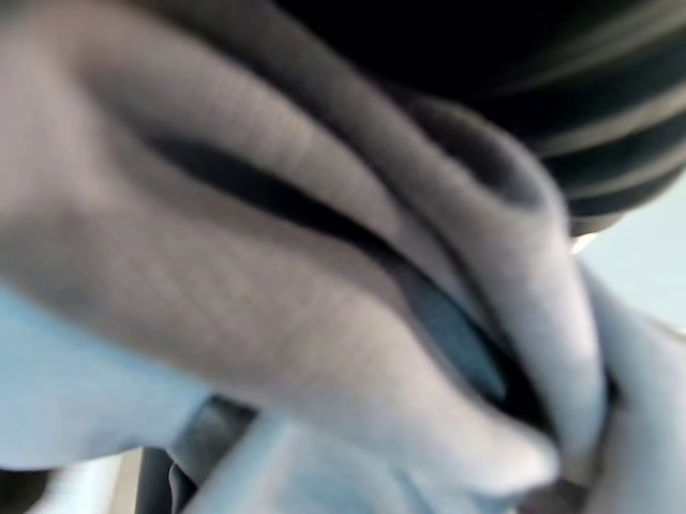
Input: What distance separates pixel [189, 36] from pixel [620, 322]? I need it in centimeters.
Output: 8.5 centimeters.
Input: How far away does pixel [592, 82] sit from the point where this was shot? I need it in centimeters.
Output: 7.0 centimeters.
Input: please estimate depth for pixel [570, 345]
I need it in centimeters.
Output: 5.8 centimeters.
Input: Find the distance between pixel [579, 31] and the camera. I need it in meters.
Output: 0.065 meters.
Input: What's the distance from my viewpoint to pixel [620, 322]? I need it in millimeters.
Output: 62 millimeters.
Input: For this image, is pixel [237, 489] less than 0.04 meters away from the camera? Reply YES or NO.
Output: NO.
